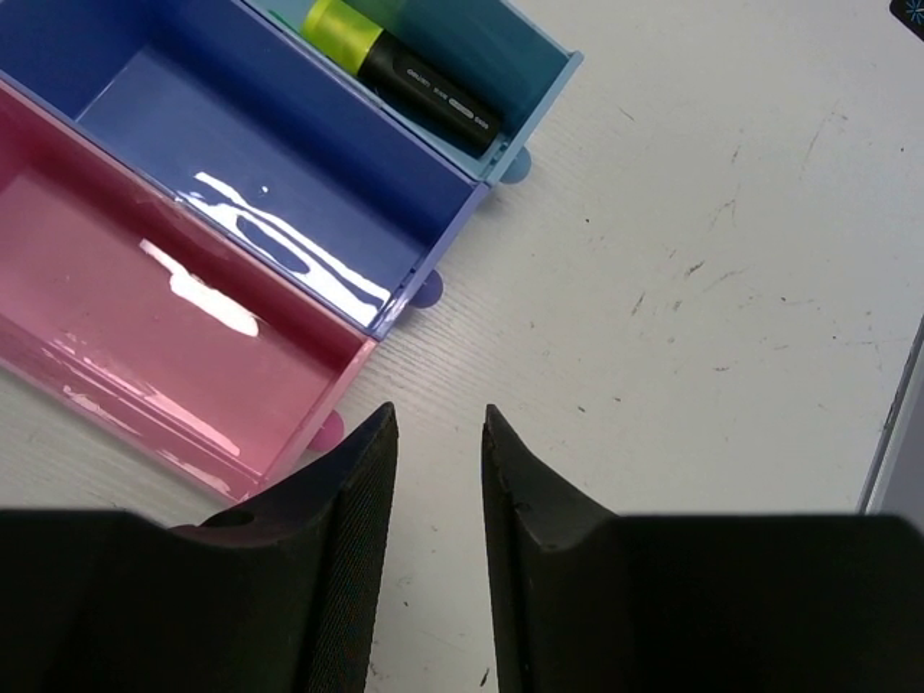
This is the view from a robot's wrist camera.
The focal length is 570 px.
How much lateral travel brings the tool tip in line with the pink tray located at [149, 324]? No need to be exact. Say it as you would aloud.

left: five inches

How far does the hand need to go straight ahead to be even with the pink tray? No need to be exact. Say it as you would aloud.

three inches

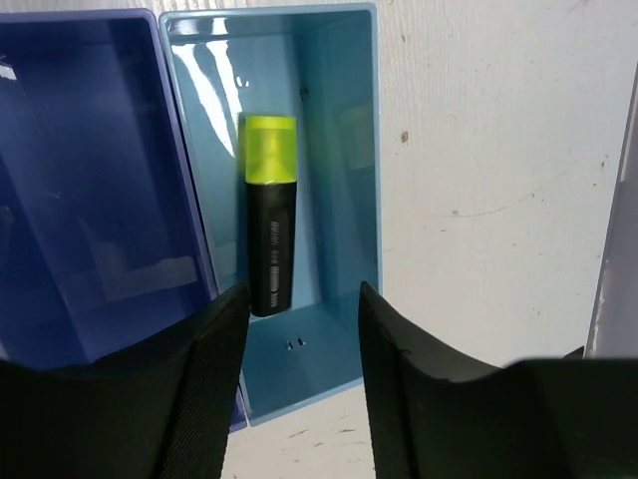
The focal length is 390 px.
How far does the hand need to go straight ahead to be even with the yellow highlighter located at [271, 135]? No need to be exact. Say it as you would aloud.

three inches

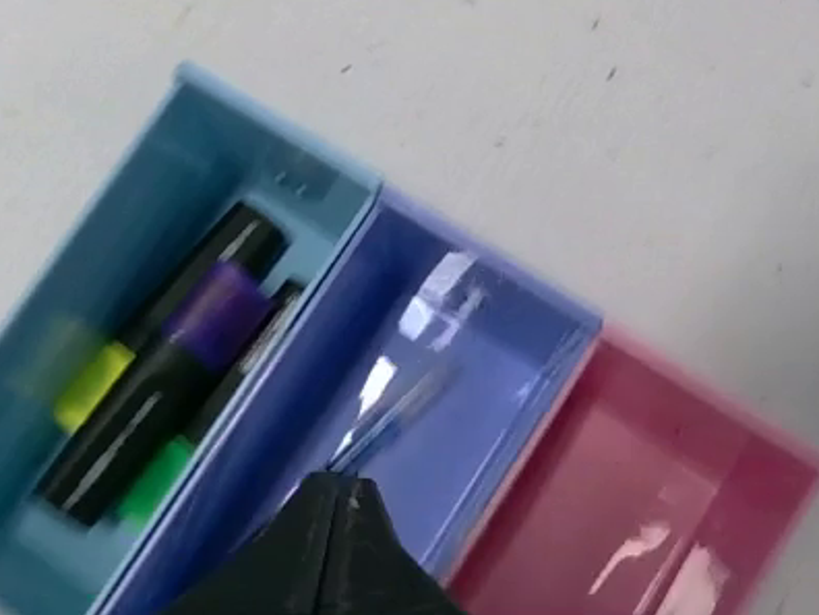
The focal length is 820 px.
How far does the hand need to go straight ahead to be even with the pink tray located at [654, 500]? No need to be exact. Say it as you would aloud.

three inches

